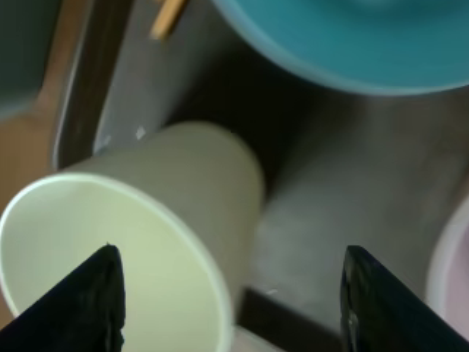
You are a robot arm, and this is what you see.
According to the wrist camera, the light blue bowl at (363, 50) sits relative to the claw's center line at 1 inch up.
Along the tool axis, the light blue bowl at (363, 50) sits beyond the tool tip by 3 inches.
